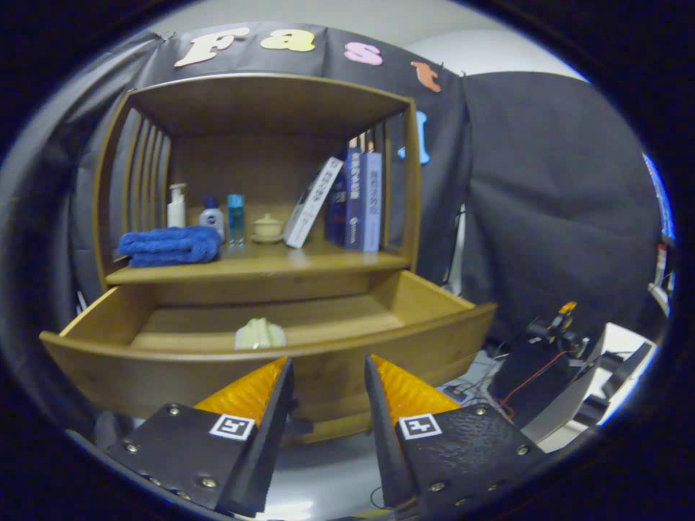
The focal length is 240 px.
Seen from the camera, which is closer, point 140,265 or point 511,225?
point 140,265

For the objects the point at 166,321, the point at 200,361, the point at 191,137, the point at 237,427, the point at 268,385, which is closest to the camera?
the point at 237,427

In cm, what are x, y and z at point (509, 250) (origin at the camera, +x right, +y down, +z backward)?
(73.6, -5.9, -89.7)

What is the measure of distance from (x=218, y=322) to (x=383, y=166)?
0.487 meters

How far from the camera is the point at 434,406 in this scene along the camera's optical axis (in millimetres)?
79

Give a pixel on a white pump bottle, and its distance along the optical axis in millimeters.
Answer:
(177, 206), 464 millimeters

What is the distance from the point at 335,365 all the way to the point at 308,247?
1.296 ft

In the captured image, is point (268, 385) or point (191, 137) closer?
point (268, 385)

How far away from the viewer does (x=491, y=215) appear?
93.8 centimetres

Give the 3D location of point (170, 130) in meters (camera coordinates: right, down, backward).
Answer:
(-0.440, -0.392, -0.383)

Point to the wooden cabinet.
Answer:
(260, 94)

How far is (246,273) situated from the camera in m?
0.314

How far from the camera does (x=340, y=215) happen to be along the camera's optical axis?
0.536 meters

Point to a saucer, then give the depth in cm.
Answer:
(268, 226), 54.2 cm

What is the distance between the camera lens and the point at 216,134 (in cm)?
49.5

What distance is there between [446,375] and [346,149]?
525 mm

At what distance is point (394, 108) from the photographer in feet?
1.308

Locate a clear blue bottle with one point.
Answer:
[235, 219]

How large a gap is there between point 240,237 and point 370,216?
321 mm

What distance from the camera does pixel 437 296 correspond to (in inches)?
12.70

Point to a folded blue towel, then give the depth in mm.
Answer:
[171, 246], 305 mm

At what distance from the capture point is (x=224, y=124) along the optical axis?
1.442 ft
